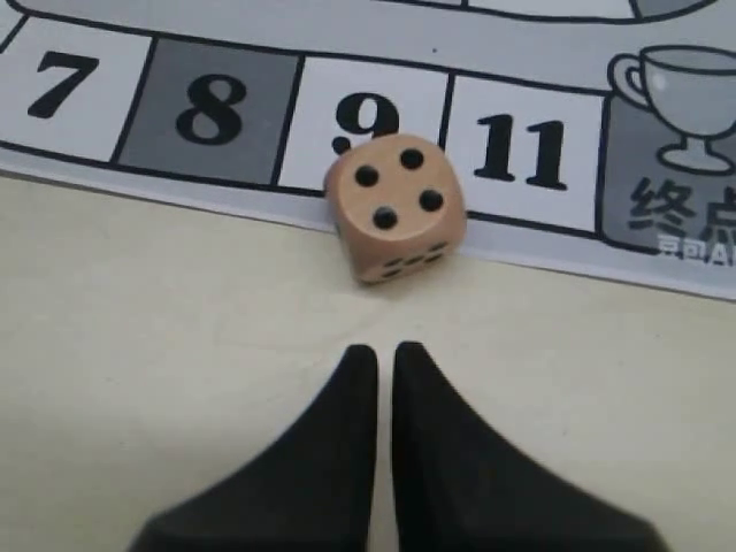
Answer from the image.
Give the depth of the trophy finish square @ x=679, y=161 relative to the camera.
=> 0.164 m
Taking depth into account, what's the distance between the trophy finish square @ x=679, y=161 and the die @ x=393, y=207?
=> 0.092 m
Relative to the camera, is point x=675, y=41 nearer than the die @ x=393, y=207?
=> No
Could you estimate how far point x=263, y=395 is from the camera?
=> 0.143 m
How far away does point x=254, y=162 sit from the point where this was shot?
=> 0.164 m
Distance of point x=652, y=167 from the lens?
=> 0.164 m
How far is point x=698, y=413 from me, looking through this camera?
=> 0.142 m
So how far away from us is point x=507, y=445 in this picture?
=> 0.078 m
